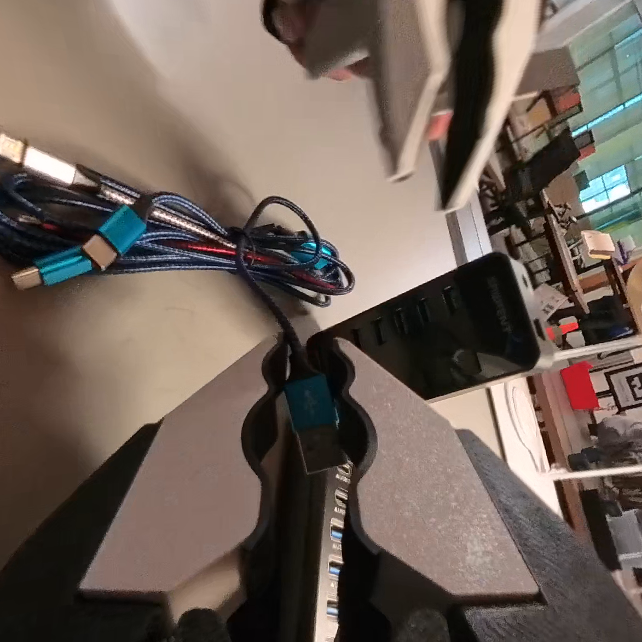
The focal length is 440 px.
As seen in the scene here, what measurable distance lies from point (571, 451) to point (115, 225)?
1811mm

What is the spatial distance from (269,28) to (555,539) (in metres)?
0.261

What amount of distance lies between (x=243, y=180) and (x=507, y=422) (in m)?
0.370

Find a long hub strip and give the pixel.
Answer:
[335,542]

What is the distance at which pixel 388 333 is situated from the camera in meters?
0.205

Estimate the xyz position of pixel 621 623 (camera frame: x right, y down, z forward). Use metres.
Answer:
(0.042, 0.043, 0.057)

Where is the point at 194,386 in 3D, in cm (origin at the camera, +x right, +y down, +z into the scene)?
(-4.9, 2.7, 16.7)

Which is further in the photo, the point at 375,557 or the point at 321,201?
the point at 321,201

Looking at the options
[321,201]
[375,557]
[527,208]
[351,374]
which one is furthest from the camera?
[527,208]

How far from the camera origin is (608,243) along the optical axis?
4.629 meters

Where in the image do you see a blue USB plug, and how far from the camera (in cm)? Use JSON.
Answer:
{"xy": [312, 414], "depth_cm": 12.4}

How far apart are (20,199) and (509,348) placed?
17.2 cm

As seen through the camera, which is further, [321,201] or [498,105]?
[321,201]

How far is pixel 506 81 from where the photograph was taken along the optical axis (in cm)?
15.5

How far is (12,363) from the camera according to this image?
122 millimetres

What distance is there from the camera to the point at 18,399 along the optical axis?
0.119 m

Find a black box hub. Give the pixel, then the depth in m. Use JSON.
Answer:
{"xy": [430, 342], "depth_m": 0.192}

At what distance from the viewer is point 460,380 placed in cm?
18.2

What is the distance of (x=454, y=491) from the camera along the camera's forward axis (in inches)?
3.09

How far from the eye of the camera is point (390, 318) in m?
0.205
